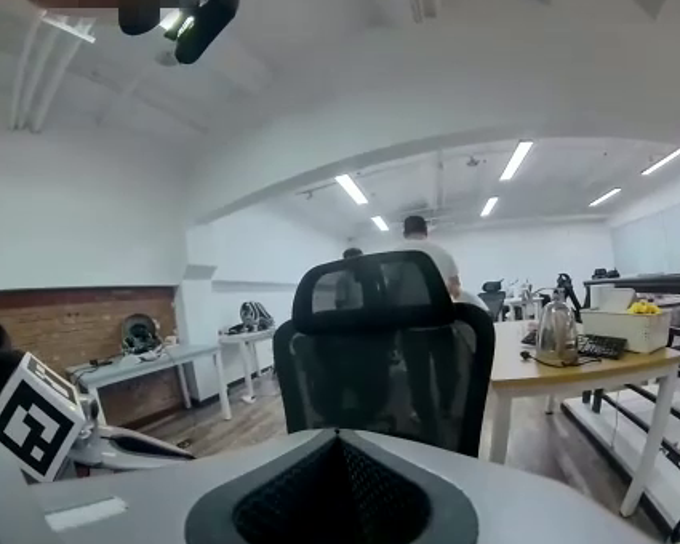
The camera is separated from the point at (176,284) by 2.39 m.
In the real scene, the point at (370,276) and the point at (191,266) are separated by 2.54 m, point to point.
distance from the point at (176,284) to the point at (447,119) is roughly 2.95 m
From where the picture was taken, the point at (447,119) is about 1.60 m away.
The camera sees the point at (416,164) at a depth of 4.06 m.
